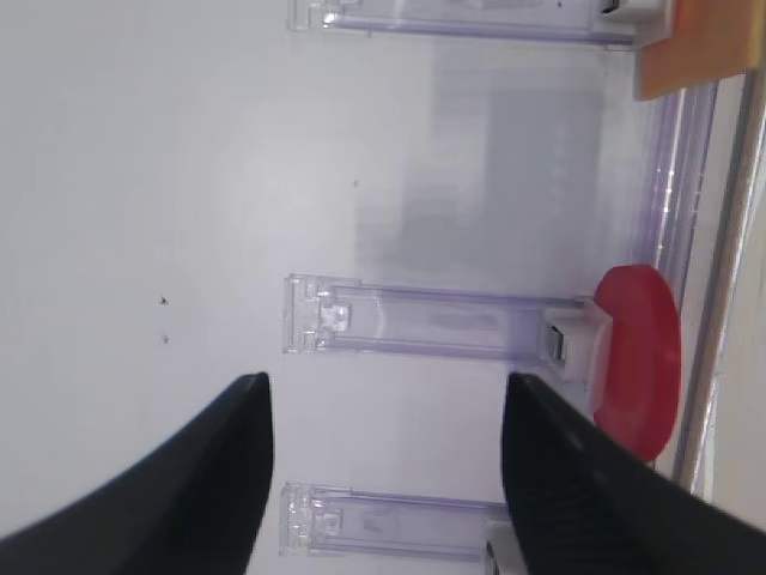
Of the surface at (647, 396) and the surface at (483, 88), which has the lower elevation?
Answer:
surface at (483, 88)
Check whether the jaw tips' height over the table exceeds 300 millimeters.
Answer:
no
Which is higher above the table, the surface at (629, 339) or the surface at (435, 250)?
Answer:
surface at (629, 339)
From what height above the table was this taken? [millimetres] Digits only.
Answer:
279
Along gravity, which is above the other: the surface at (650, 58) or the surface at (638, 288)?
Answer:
surface at (638, 288)
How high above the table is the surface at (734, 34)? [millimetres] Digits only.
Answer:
83
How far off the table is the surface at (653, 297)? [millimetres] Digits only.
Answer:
64
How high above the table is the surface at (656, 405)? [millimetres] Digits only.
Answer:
77
